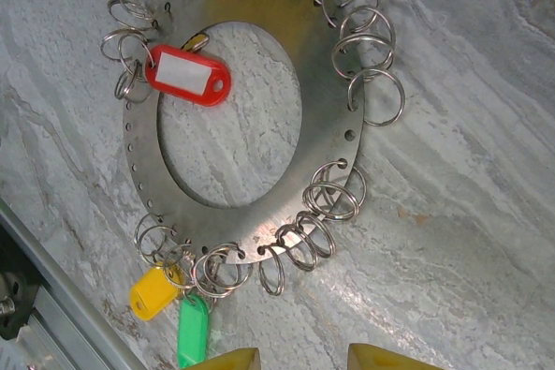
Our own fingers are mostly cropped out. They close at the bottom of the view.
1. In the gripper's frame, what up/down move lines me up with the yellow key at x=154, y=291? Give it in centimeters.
down: 5.0
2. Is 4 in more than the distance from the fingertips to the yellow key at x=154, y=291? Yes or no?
no
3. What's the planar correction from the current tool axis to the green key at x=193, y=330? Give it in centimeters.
left: 5.8 / down: 6.2
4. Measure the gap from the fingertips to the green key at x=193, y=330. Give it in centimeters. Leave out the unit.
11.9
